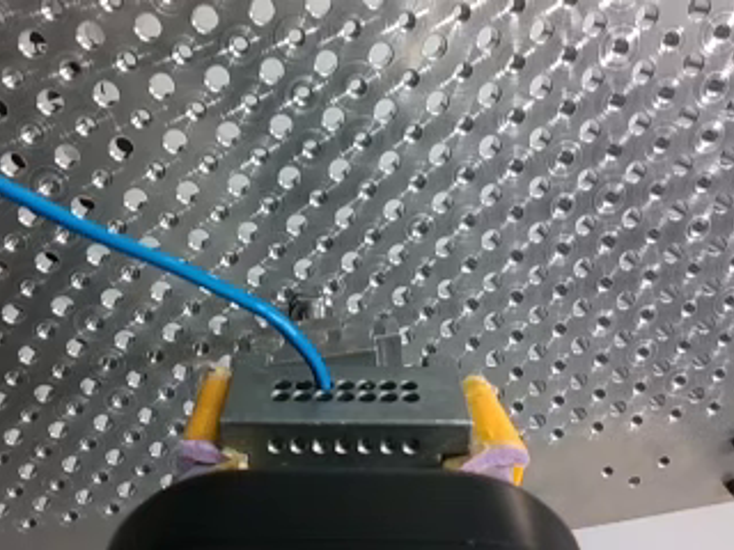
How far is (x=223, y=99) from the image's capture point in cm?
25.5

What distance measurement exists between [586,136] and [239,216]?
5.60 inches

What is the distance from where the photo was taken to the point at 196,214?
0.890 ft

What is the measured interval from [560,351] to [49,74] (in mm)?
243

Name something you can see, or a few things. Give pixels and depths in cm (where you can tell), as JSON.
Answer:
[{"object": "cable", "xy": [76, 225]}, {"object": "connector", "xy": [342, 436]}, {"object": "counter", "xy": [560, 173], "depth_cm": 28.7}]

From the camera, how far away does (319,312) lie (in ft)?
0.96

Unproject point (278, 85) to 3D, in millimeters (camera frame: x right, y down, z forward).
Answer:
(-33, -70, 256)

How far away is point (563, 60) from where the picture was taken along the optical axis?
268mm

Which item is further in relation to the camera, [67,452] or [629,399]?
[629,399]

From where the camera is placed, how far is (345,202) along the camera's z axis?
0.28m

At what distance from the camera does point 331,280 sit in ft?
0.96

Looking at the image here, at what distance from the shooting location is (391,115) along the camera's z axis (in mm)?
267

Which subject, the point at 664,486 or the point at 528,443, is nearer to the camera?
the point at 528,443

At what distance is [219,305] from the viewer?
0.29m

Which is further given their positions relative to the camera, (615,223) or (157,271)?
(615,223)

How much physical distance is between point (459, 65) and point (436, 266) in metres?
0.08

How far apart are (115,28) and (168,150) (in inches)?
1.77

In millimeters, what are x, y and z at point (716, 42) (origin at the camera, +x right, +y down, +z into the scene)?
(133, -89, 273)
